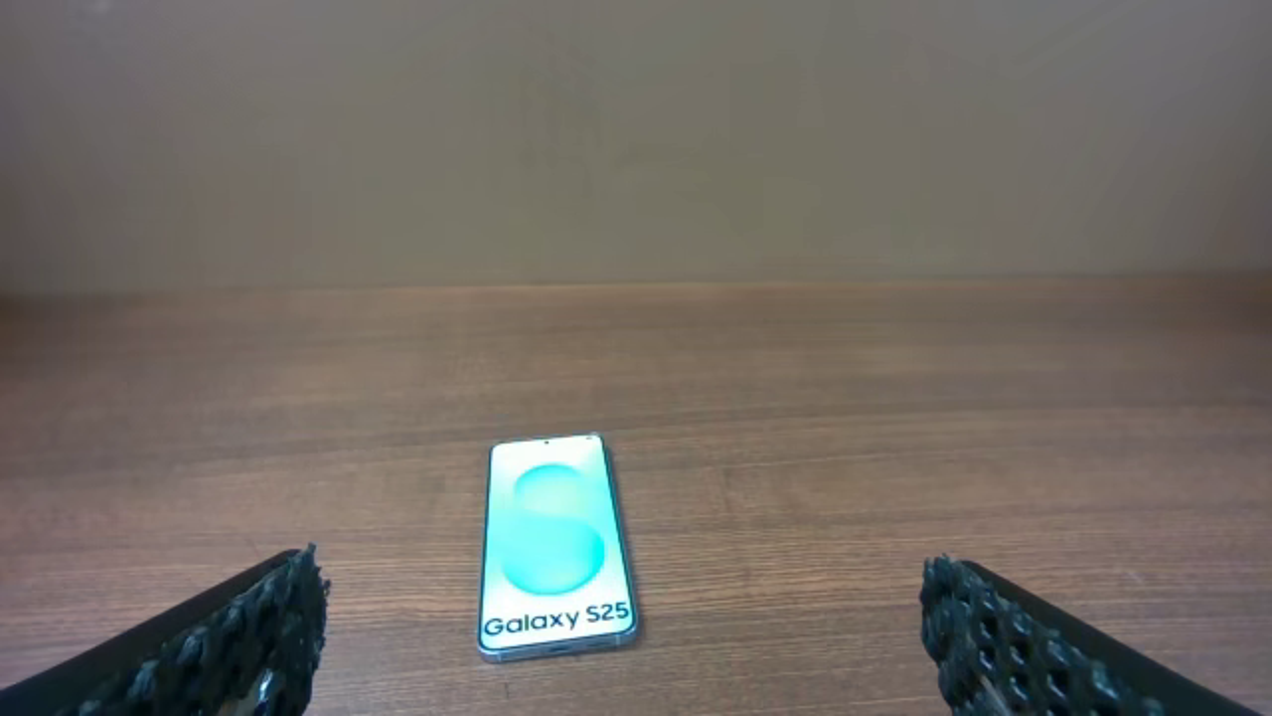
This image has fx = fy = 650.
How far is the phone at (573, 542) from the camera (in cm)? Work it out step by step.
True span: about 6.9 cm
Opposite edges: (483, 554), (623, 537)
Span in the image = sqrt((623 - 483)^2 + (554 - 537)^2) = 141 px
Depth = focal length * true span / span in the image = 650 * 6.9 / 141 = 31.8 cm
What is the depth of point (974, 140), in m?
0.583
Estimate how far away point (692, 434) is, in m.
0.414
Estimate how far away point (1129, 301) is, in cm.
60.7
